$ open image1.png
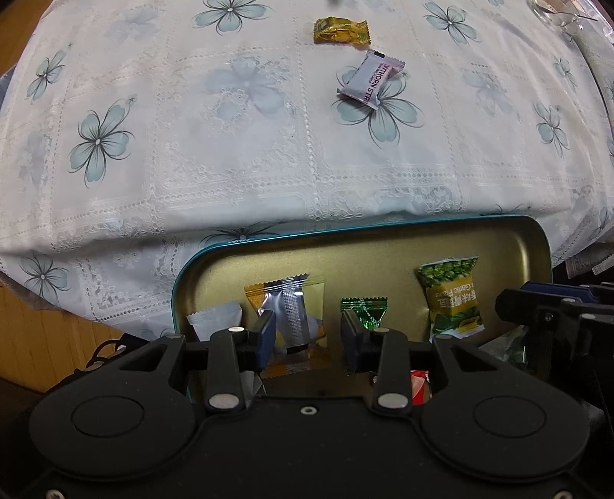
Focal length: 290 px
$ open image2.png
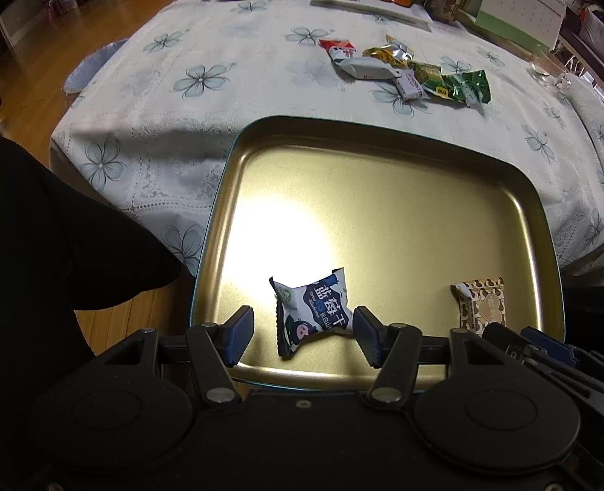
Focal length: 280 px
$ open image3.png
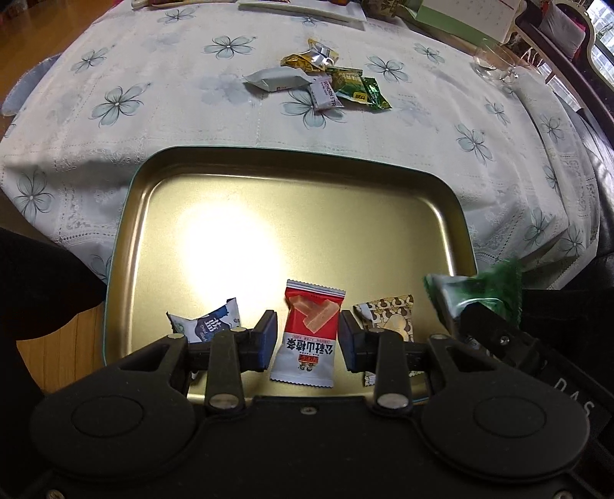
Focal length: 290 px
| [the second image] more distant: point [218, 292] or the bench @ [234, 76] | bench @ [234, 76] |
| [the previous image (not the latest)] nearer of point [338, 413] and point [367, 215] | point [338, 413] |
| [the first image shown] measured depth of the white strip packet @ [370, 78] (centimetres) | 20.0 |
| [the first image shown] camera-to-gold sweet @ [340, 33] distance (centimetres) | 19.9 |
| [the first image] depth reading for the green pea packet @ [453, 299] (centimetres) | 18.7 |
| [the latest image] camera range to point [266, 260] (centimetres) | 23.2 |
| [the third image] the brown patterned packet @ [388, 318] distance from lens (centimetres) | 21.6 |
